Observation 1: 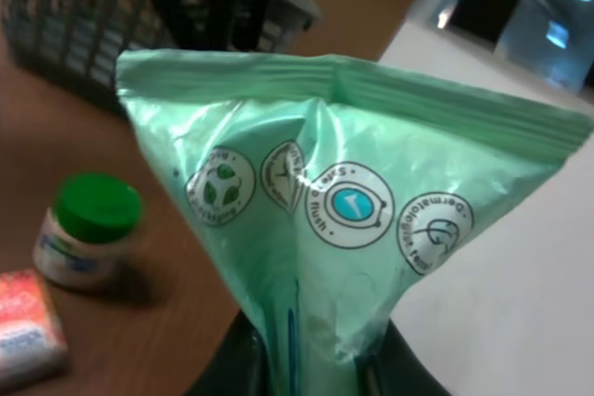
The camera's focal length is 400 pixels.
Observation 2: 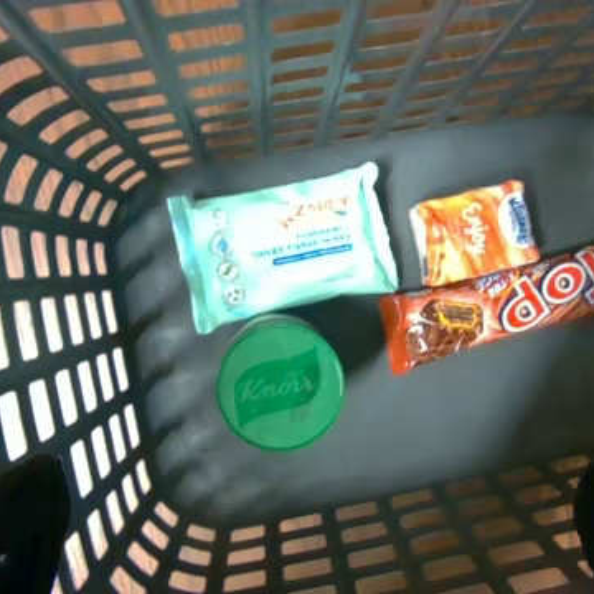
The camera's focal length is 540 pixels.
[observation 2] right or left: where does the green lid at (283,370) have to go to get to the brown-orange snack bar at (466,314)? right
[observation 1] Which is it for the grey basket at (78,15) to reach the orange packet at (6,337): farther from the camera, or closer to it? closer
